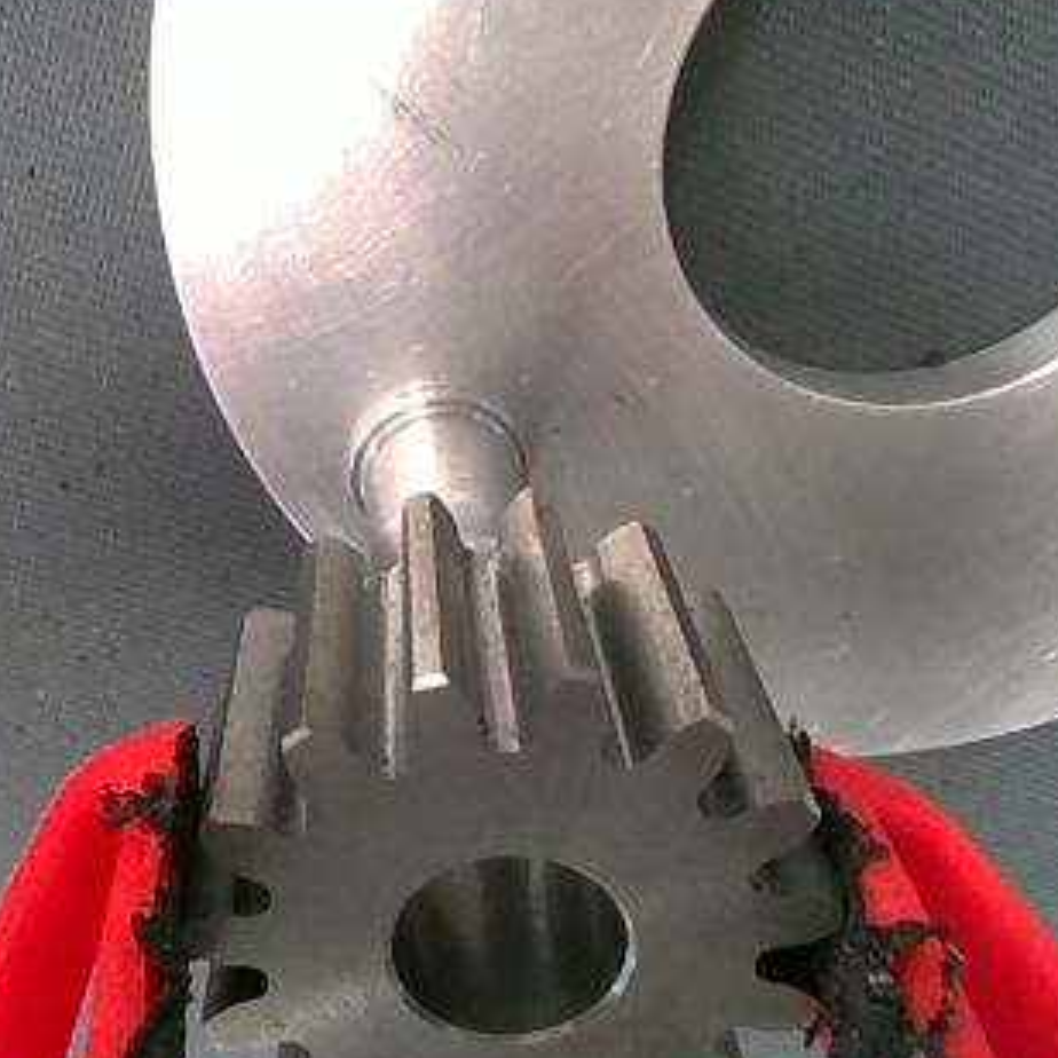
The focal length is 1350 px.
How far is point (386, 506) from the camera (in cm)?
12.5
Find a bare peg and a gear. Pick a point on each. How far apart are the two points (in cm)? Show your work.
Bare peg: pixel (437, 448), depth ≈ 12.4 cm
Gear: pixel (513, 795), depth ≈ 7.8 cm
Offset in the image plane ≈ 2.1 cm
Depth offset = 12.4 - 7.8 = 4.6 cm
Distance = sqrt(offset in the image plane^2 + depth offset^2) = sqrt(2.1^2 + 4.6^2) = 5.1 cm
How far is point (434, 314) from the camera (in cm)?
12.4
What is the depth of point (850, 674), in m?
0.146
